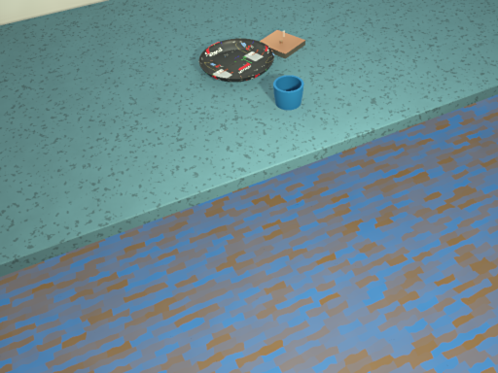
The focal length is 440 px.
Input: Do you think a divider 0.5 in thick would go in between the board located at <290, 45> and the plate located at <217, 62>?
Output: no
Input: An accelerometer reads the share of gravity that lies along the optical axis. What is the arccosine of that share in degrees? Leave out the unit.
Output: 43
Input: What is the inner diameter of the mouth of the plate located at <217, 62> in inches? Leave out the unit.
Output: 6.5
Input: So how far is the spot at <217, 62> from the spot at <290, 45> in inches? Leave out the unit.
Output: 6.9
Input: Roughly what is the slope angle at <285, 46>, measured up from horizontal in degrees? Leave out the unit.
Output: 4
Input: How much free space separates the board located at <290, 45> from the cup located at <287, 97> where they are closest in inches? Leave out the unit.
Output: 5.4
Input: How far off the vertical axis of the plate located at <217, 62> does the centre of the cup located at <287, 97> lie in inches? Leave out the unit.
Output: 7.1
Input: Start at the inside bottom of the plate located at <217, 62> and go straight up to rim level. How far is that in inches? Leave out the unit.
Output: 0.7
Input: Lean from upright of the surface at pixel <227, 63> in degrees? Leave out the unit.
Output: 90
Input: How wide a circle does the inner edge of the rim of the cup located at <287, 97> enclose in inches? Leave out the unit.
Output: 2.0
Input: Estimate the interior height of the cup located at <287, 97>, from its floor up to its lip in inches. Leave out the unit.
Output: 1.7
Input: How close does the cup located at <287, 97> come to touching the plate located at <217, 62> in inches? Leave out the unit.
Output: 2.6
